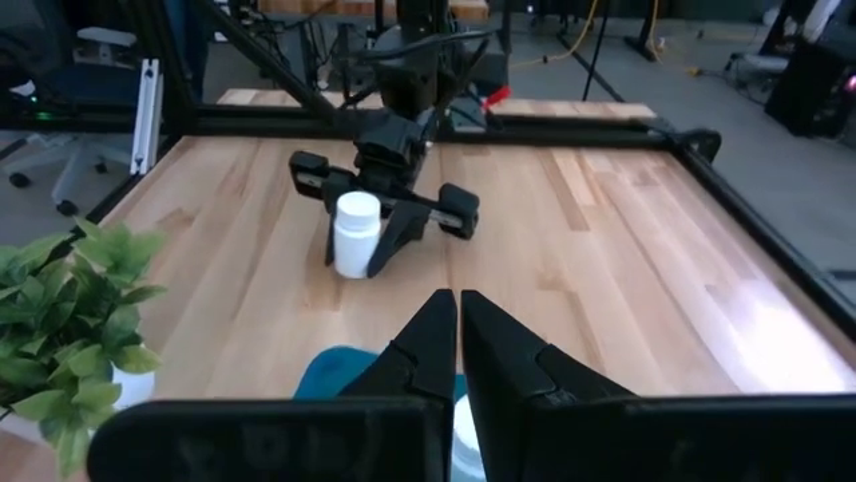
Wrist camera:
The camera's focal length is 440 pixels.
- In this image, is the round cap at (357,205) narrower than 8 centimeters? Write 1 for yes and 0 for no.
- 1
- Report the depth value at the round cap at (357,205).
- about 14.4 inches
